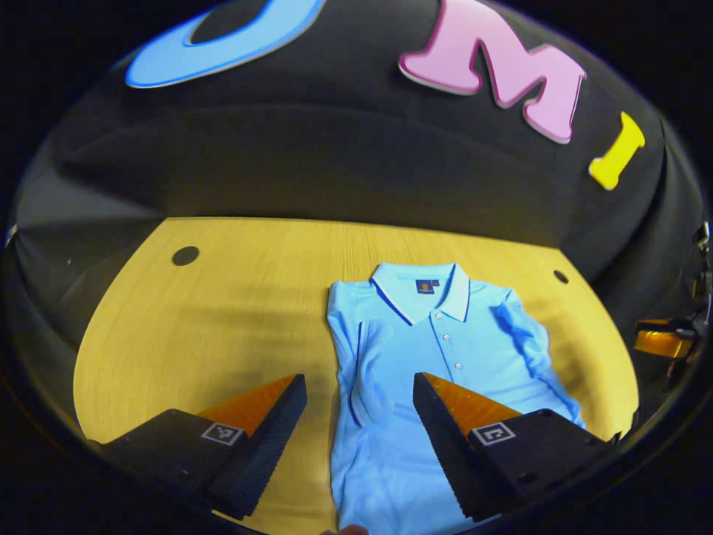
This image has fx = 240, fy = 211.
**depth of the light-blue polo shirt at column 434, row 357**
Around 26.9 centimeters.

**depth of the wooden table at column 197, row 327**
Around 25.6 centimeters.

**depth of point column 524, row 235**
Around 48.6 centimeters.

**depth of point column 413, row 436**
Around 18.3 centimeters.

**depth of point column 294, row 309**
Around 30.6 centimeters.

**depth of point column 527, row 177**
Around 33.1 centimeters.

